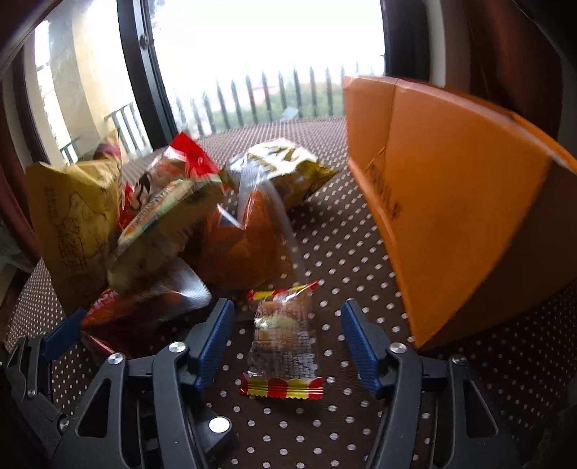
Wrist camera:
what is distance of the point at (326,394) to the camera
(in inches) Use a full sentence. The point at (326,394) appears at a camera distance of 3.8 inches.
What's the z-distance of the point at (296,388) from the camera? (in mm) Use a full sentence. The point at (296,388) lies at roughly 93 millimeters from the camera.
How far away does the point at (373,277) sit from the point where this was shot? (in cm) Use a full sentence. The depth of the point at (373,277) is 13.9 centimeters.
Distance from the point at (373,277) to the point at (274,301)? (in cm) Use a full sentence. The actual distance between the point at (274,301) and the point at (373,277) is close to 6.8 centimeters.
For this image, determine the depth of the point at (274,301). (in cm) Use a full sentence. In camera coordinates, the point at (274,301) has a depth of 11.7 centimeters.
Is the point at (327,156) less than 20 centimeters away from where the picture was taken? no
